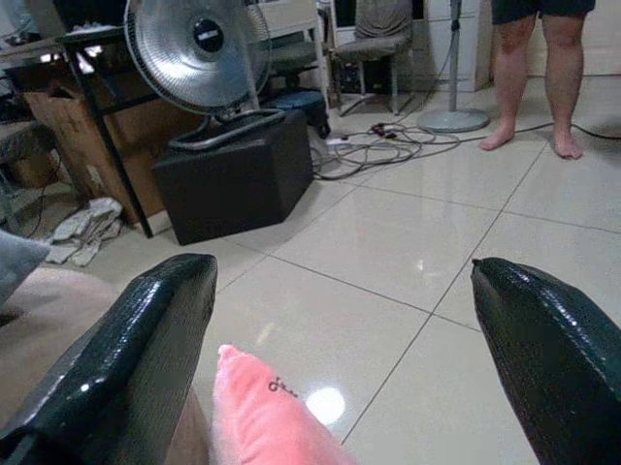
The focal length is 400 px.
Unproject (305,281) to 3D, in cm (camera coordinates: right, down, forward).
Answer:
(-2.2, 13.5, 108.7)

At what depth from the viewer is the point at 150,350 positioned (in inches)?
2.60

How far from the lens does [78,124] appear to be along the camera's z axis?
1414 mm

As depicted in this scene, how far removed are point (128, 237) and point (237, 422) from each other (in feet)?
4.068

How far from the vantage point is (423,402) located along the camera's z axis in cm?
75.7

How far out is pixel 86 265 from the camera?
1.327m

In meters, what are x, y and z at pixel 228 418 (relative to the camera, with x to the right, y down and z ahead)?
(-0.080, 0.177, 0.374)

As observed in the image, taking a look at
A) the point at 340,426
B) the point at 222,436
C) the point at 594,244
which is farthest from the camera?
the point at 594,244

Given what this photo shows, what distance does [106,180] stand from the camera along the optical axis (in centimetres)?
149.4

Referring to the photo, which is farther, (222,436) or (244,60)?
(244,60)

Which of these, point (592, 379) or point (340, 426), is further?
point (340, 426)

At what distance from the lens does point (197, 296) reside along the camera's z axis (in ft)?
0.294

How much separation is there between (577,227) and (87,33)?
1497 millimetres

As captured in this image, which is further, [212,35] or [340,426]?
[212,35]

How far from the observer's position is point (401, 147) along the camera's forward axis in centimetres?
178.2

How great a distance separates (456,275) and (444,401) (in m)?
0.360

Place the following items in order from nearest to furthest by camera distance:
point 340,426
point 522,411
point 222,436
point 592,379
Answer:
1. point 592,379
2. point 522,411
3. point 222,436
4. point 340,426

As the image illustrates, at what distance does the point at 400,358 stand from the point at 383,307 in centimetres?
15.1

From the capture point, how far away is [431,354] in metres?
0.844

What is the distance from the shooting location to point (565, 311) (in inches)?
2.80

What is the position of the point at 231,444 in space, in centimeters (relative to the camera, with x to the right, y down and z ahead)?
(-7.4, 19.3, 35.8)

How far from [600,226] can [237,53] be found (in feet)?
3.920

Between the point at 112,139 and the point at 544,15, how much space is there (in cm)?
154.2
